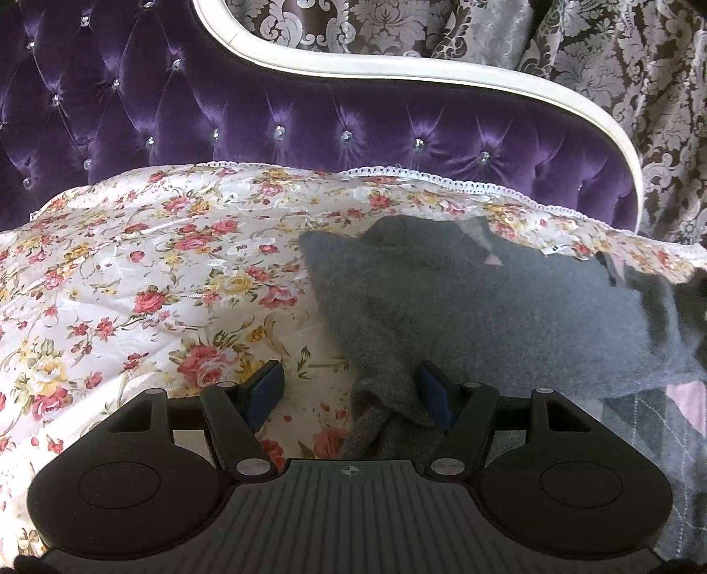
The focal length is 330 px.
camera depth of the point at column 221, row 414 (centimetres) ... 8.0
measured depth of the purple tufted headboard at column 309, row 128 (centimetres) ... 38.9
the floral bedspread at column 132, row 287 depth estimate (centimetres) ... 17.9
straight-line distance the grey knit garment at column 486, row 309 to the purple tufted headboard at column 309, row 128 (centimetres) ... 33.1
